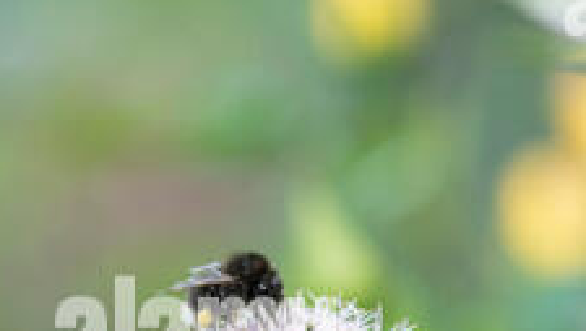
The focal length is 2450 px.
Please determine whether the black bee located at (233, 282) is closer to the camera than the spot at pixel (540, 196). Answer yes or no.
yes
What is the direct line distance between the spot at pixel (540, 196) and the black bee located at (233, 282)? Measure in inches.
That's roughly 9.6 inches.
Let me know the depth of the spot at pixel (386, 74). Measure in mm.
It's roughly 590 millimetres from the lens.
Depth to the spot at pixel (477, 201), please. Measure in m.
Estimated at 0.664 metres.
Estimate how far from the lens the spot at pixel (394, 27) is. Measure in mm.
Approximately 582 millimetres.
